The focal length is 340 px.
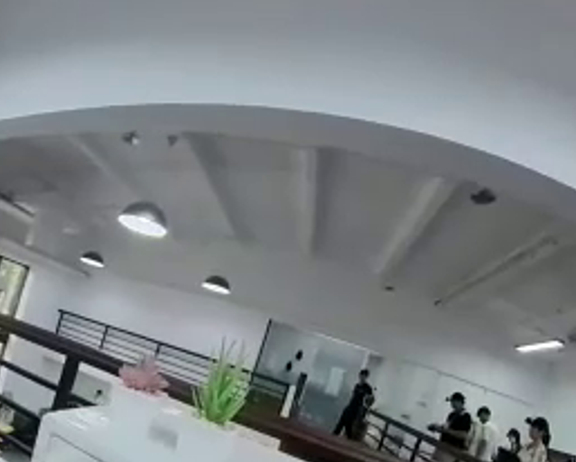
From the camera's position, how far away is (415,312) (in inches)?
216.83

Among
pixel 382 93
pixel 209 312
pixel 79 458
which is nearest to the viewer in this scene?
pixel 79 458

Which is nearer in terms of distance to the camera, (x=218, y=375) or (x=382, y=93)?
(x=218, y=375)

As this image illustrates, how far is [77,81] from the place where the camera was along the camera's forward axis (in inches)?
65.23

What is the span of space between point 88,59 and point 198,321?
403.7 centimetres

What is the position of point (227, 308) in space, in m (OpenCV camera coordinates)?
(-0.901, 1.175, 5.208)

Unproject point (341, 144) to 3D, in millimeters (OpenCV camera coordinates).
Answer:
(227, -358, 1542)

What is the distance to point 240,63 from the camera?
156.0 centimetres

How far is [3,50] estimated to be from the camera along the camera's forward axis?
1987 millimetres

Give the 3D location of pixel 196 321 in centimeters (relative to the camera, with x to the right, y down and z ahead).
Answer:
(-135.4, 134.8, 496.2)

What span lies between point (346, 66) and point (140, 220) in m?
2.345

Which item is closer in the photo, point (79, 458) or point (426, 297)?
point (79, 458)

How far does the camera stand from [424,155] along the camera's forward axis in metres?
1.474

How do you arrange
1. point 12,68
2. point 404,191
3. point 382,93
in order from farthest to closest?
1. point 404,191
2. point 12,68
3. point 382,93

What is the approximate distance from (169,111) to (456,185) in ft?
10.058

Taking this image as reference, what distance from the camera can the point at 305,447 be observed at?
1003 millimetres

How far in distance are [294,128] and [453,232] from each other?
11.390 feet

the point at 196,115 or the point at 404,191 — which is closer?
the point at 196,115

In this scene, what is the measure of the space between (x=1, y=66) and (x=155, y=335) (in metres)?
4.122

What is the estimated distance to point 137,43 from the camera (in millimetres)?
1718

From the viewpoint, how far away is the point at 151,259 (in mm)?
5196

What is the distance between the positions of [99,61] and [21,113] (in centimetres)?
54.4

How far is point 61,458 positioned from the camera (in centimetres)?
22.0
